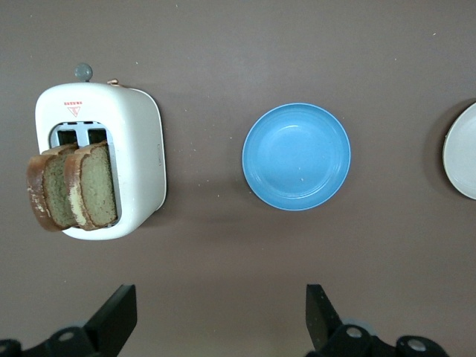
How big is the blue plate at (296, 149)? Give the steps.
True span ≈ 19.7 cm
Edges: (242, 156), (350, 156)
Apparent span = 350 - 242 = 108 px
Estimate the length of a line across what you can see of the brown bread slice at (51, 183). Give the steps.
True span ≈ 10.2 cm
Edges: (50, 230), (52, 149)
Apparent span = √((52 - 50)² + (230 - 149)²) = 81 px
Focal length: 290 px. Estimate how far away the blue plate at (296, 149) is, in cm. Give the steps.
Distance from the camera = focal length · true span / apparent span = 290 · 19.7 / 108 = 52.9 cm
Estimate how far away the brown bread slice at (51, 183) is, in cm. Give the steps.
Distance from the camera = focal length · true span / apparent span = 290 · 10.2 / 81 = 36.5 cm
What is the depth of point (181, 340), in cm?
64.0
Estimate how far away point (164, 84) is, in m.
0.524
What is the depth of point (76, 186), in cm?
33.1
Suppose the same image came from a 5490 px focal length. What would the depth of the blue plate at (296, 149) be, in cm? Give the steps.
Distance from the camera = focal length · true span / apparent span = 5490 · 19.7 / 108 = 1001.4 cm
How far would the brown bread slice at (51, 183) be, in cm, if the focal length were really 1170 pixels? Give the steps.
Distance from the camera = focal length · true span / apparent span = 1170 · 10.2 / 81 = 147.3 cm
